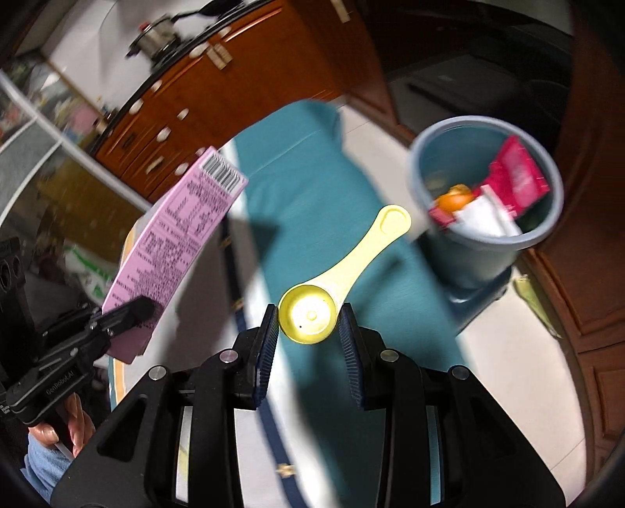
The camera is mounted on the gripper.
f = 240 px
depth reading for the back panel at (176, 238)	6.2in.
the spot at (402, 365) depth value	2.6in.
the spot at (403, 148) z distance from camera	33.5in.
